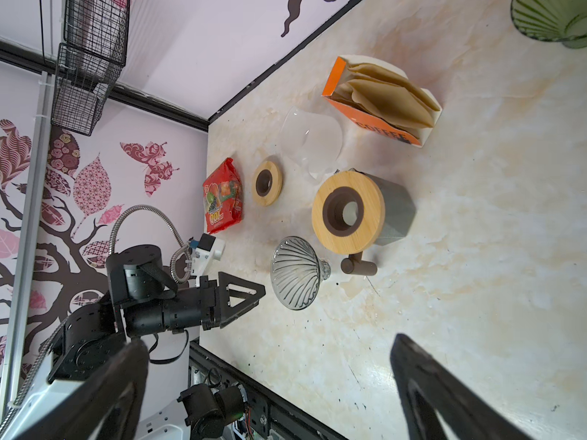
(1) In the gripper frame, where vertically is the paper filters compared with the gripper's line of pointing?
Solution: 2.6 inches up.
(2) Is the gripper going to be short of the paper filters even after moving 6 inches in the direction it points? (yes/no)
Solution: Yes.
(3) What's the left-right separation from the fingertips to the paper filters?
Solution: 6.4 inches to the right.
